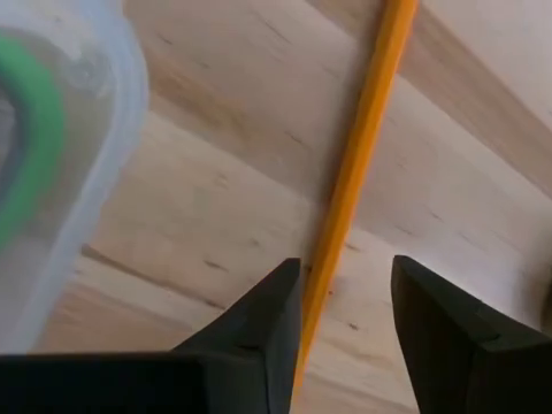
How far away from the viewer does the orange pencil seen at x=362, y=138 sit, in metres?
Maybe 0.107 metres.

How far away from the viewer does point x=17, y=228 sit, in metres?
Maybe 0.102 metres.

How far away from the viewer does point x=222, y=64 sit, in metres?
Maybe 0.097 metres.

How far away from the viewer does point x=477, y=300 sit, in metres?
Maybe 0.071 metres.

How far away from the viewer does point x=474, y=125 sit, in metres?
Maybe 0.112 metres.

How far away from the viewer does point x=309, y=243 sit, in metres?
Maybe 0.118 metres.

